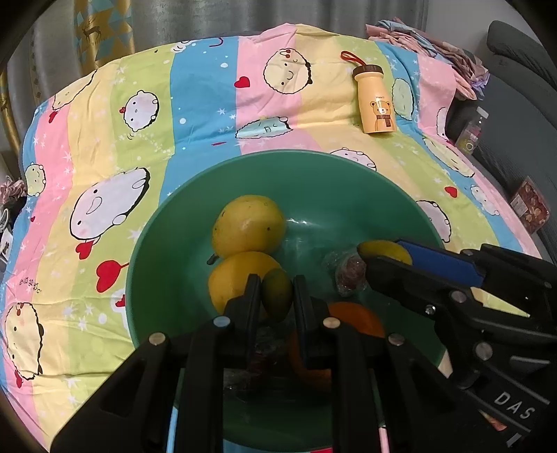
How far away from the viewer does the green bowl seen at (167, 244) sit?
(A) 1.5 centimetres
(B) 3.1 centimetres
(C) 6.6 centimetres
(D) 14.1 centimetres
D

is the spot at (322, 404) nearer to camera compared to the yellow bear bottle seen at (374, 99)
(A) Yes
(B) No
A

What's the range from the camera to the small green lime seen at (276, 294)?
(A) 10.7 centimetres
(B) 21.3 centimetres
A

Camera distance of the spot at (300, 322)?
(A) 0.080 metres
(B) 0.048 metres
A

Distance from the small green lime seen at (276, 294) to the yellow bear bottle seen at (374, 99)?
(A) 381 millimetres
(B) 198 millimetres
A

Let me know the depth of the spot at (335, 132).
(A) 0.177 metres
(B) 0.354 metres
B

